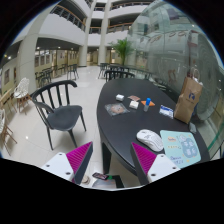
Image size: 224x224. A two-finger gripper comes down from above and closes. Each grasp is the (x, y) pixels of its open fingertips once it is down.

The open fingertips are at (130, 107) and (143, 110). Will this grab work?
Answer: No

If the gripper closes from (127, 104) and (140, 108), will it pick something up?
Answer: Yes

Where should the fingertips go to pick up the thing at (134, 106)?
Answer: [[129, 104], [139, 106]]

